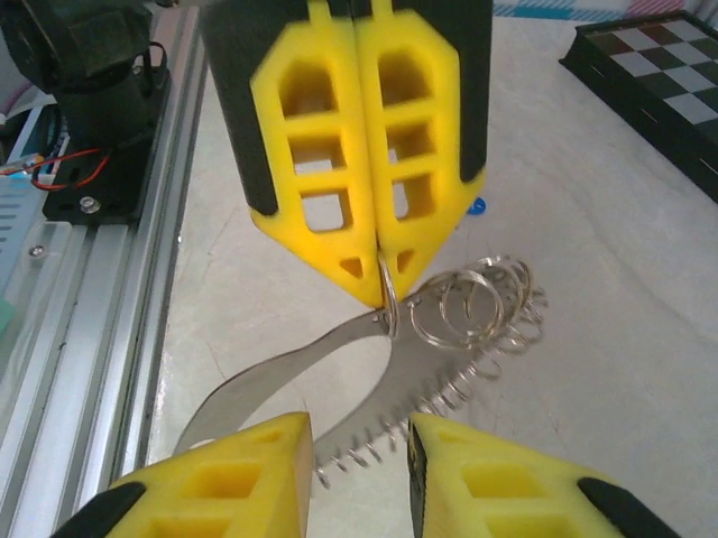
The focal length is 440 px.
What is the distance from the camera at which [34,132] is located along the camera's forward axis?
0.39 m

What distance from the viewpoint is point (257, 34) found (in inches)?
2.94

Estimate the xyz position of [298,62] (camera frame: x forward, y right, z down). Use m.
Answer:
(0.078, -0.010, -0.037)

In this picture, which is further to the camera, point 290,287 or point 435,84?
point 290,287

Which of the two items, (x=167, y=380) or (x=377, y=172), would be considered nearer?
(x=377, y=172)

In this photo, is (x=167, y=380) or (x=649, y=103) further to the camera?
(x=649, y=103)

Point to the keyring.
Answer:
(286, 361)

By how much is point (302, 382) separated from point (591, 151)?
37.3cm

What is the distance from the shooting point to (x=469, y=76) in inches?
3.33

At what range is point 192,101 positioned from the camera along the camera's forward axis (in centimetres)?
43.1

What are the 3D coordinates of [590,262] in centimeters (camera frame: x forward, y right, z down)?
(36.4, 19.7, -0.6)

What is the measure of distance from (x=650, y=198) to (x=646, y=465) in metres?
0.26

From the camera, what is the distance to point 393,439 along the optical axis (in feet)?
0.89

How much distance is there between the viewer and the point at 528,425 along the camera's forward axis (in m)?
0.28

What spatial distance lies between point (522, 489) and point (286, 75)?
80 mm

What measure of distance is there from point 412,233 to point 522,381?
0.797ft

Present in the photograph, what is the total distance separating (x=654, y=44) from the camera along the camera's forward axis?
1.642ft

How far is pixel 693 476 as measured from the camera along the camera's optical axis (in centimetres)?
27.6
